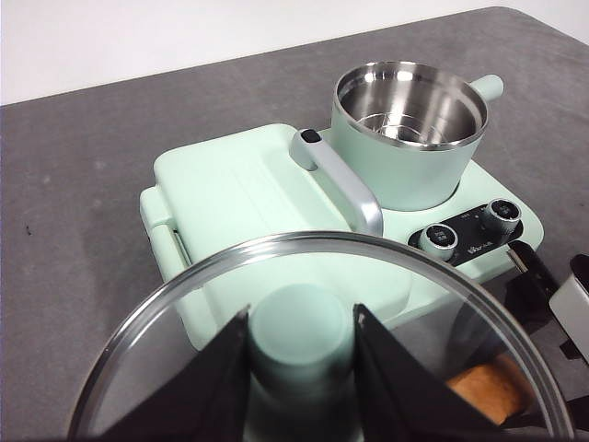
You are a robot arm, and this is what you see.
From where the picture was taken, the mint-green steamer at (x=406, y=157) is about 38.8 cm away.
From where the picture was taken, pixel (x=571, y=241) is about 50.0 cm away.
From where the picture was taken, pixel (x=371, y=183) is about 42.8 cm away.
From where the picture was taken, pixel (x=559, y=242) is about 49.8 cm away.
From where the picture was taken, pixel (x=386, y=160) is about 39.9 cm away.
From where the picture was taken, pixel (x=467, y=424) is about 6.8 cm away.
